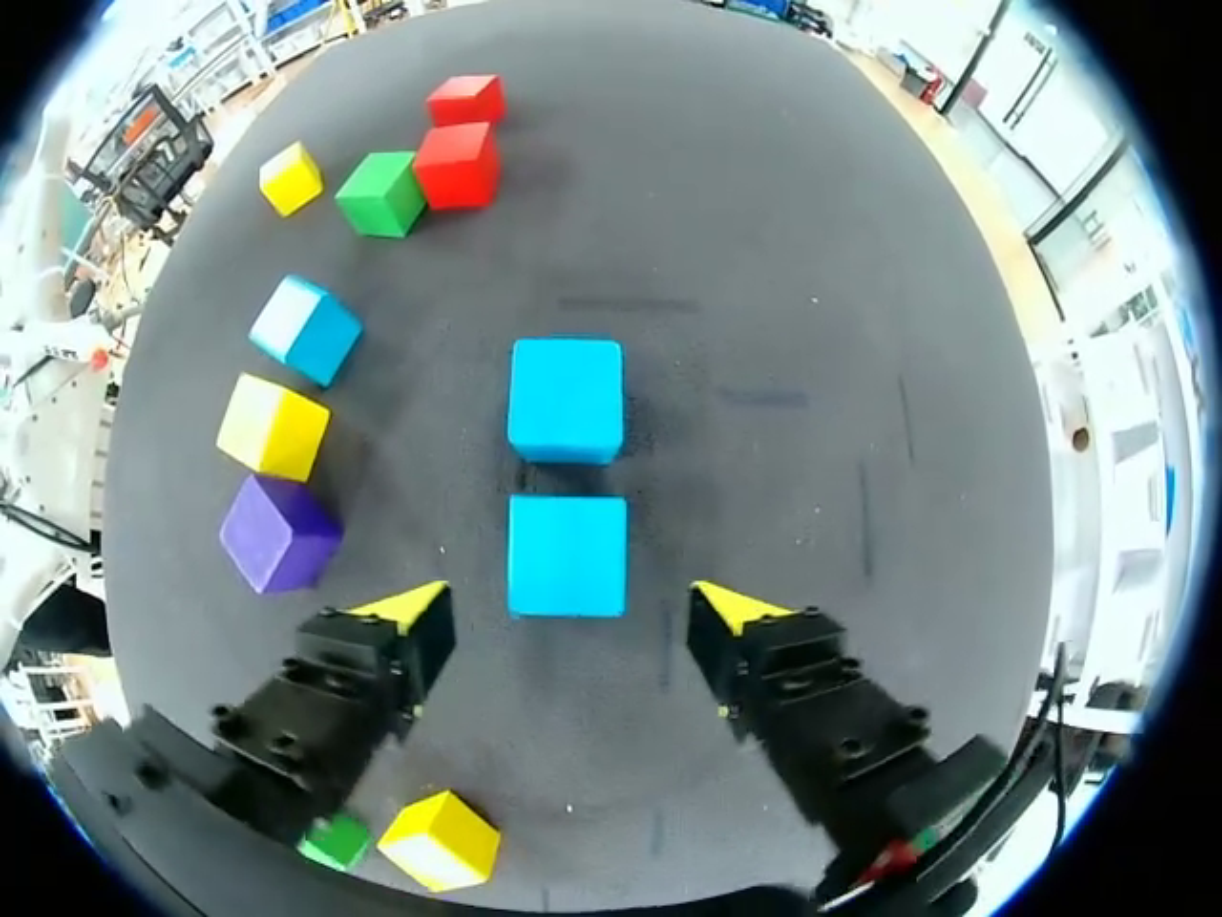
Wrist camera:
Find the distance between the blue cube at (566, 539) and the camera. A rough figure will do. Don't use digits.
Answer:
ten centimetres
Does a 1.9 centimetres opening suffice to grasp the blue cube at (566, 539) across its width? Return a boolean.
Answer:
false
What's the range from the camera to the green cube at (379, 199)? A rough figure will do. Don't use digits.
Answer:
thirteen centimetres
